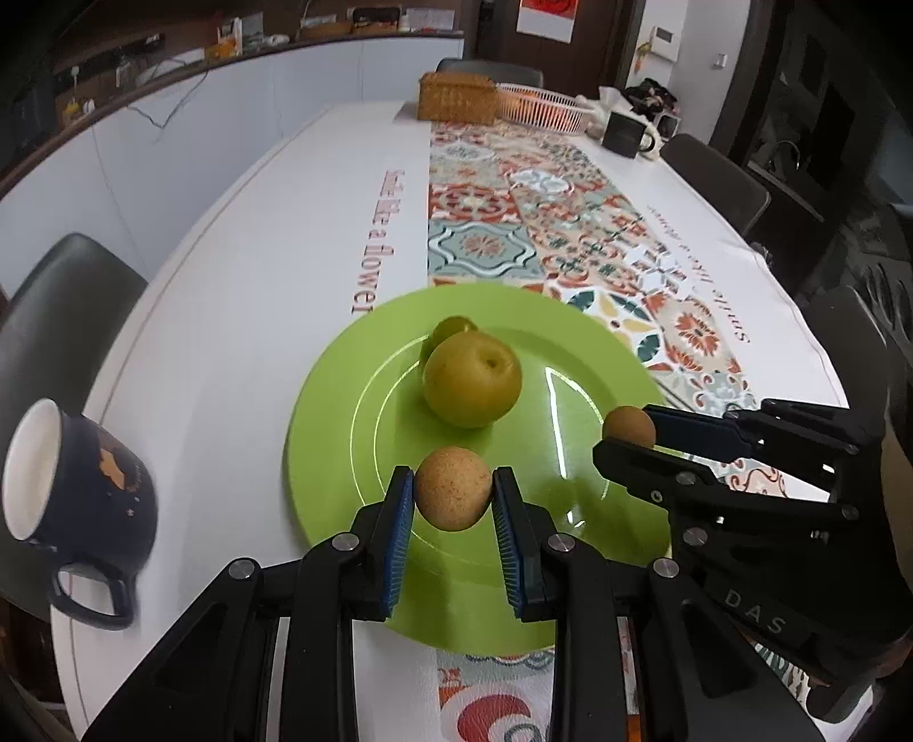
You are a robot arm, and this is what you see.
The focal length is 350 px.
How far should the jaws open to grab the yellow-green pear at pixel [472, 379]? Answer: 4.6 cm
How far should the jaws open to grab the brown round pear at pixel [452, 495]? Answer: 2.5 cm
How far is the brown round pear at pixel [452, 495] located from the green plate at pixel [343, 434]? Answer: 8.8 cm
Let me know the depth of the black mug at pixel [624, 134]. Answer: 54.0 cm
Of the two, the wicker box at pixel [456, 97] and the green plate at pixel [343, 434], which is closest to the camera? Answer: the green plate
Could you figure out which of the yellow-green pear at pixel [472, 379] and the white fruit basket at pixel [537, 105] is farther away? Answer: the white fruit basket
